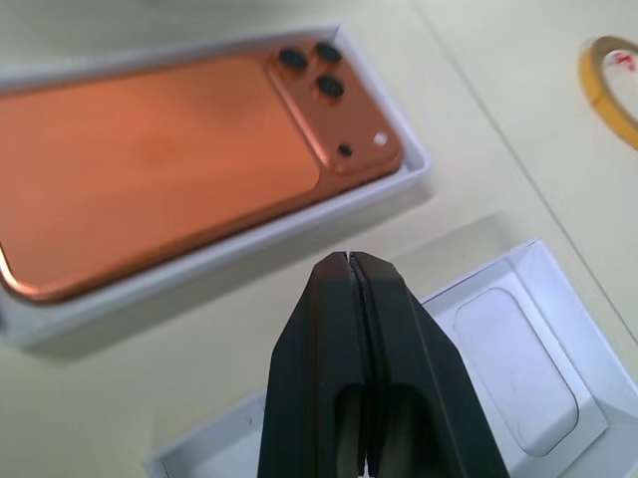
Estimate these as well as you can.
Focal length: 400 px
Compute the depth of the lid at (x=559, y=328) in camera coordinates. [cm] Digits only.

19.6

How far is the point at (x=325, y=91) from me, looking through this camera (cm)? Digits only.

19.3

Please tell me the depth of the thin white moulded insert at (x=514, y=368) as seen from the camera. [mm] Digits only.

185

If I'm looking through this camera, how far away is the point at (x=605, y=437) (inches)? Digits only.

7.0

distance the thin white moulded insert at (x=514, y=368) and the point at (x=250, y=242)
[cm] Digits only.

13.8

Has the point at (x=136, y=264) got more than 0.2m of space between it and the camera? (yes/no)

no

